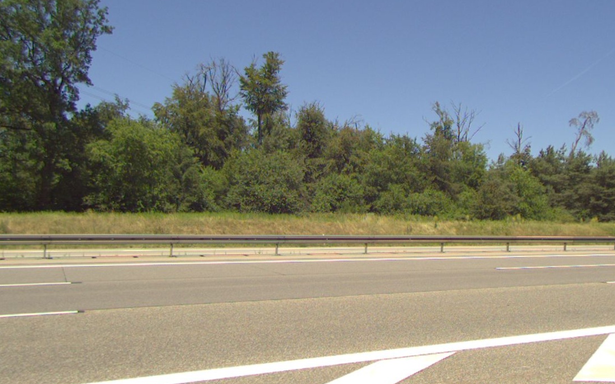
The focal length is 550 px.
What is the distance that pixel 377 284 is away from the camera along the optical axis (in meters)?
11.1

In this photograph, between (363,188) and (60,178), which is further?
(363,188)

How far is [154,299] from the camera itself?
9.13 metres

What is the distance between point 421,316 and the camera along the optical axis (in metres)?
7.98

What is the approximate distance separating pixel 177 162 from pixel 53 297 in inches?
2248

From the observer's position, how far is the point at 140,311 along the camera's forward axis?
8025 millimetres

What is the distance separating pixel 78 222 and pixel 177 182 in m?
21.6

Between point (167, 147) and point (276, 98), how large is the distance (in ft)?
68.1

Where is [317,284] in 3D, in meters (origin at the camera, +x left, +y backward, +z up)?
(-0.21, -11.23, -1.82)

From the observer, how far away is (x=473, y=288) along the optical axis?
10.7 meters

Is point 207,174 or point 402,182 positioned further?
point 402,182

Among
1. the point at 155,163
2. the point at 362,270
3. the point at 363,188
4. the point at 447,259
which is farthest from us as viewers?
the point at 363,188

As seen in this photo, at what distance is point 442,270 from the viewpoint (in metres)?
14.0

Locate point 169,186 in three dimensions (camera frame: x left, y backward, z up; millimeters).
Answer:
(15593, -63165, 607)

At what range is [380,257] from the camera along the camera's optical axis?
57.7 feet

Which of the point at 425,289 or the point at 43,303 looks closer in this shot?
the point at 43,303

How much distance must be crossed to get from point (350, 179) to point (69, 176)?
116 feet

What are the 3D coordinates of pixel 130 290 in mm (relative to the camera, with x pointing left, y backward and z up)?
(3214, -10030, -1727)

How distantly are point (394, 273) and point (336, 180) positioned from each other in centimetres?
6263

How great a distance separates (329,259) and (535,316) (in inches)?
370

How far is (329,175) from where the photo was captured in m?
76.0

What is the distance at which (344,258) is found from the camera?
56.8ft

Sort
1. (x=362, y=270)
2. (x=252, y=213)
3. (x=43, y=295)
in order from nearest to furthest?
(x=43, y=295)
(x=362, y=270)
(x=252, y=213)
